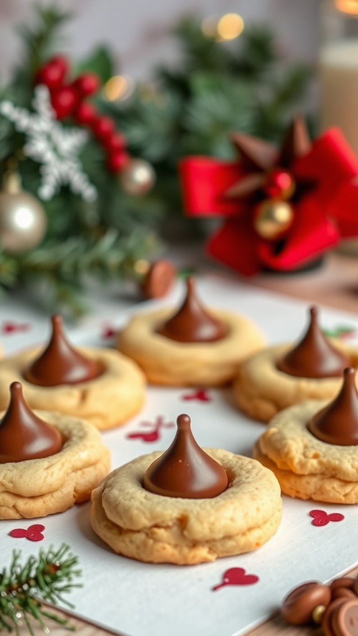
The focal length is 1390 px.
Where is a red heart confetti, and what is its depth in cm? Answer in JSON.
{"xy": [151, 433], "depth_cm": 49.1}
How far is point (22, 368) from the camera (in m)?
0.51
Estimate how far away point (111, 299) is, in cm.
60.6
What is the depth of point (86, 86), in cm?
57.8
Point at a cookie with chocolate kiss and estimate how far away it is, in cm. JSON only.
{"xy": [186, 504], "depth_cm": 41.9}
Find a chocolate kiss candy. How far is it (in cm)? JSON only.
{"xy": [185, 469], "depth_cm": 42.4}
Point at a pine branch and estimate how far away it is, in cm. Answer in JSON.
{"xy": [79, 264], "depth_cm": 57.5}
